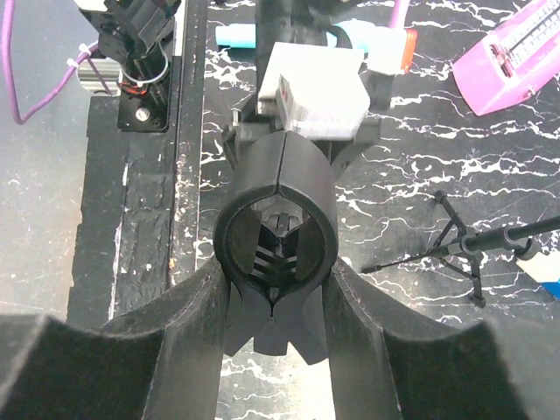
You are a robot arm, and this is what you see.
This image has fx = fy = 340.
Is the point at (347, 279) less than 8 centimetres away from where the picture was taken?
No.
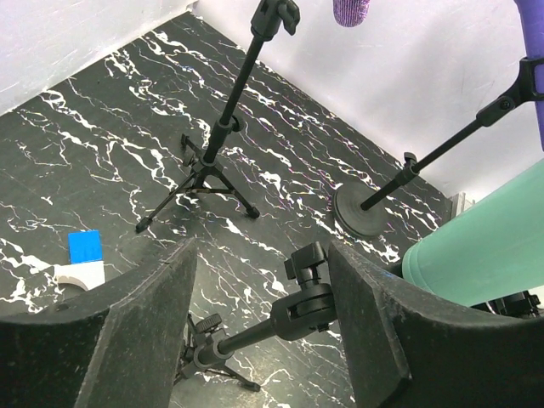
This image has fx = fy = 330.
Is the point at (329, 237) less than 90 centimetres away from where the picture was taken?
Yes.
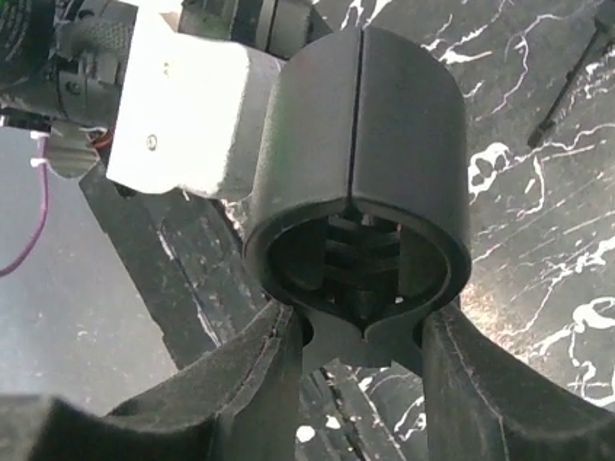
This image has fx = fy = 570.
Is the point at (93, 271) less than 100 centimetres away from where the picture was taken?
Yes.
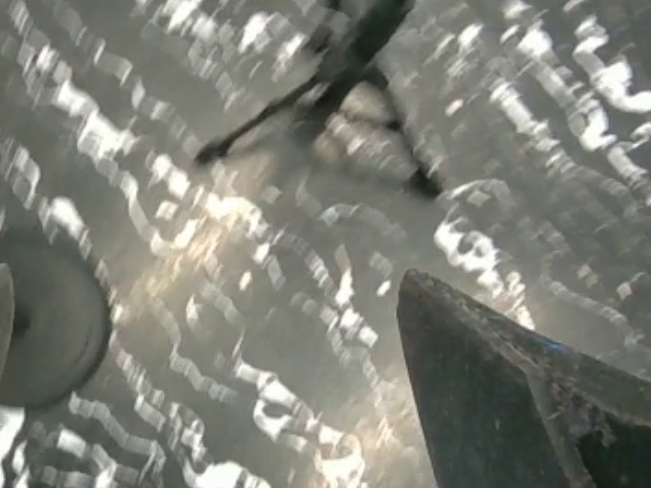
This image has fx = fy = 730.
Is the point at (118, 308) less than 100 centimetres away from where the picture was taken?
Yes.
